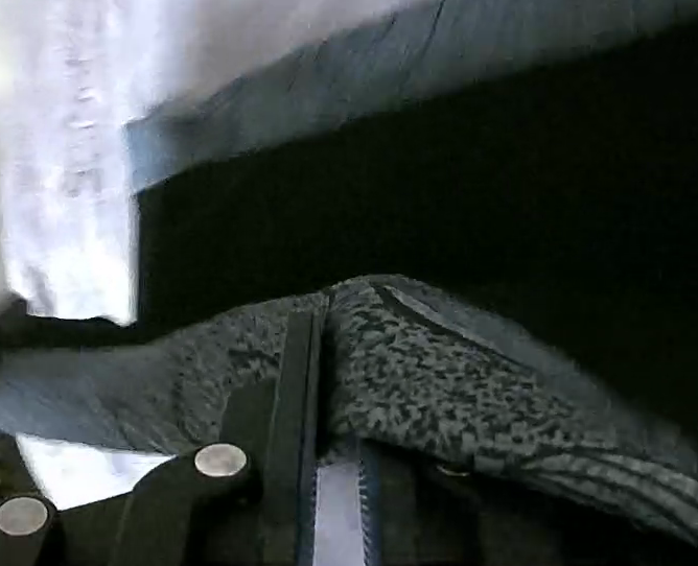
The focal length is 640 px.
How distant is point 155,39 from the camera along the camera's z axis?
43.1cm

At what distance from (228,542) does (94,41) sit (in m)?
0.558

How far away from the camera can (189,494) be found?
0.251ft

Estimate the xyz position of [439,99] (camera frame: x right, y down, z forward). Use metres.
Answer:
(0.035, -0.069, 0.238)

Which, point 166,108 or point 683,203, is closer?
point 683,203

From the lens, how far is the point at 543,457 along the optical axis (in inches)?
3.06

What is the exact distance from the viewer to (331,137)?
0.283 m

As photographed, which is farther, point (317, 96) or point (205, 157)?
point (205, 157)

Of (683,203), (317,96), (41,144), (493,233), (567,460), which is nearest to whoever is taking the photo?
(567,460)

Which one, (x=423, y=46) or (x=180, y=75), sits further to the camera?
(x=180, y=75)

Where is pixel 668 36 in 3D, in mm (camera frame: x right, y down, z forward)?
(101, -73, 173)

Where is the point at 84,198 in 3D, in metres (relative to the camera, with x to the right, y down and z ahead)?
(-0.230, -0.067, 0.525)

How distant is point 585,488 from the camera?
7.3 centimetres

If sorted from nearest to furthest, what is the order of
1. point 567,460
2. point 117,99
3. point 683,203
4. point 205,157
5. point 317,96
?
point 567,460 → point 683,203 → point 317,96 → point 205,157 → point 117,99

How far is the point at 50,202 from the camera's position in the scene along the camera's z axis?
60.0cm

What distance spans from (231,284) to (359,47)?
143 mm

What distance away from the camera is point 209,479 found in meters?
0.079

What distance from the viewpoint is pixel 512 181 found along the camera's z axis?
21.7 cm

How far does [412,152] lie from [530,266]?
0.227 ft

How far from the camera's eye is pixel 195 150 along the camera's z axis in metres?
0.369

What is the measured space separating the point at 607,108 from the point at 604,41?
23 millimetres

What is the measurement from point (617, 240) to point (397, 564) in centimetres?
15.0
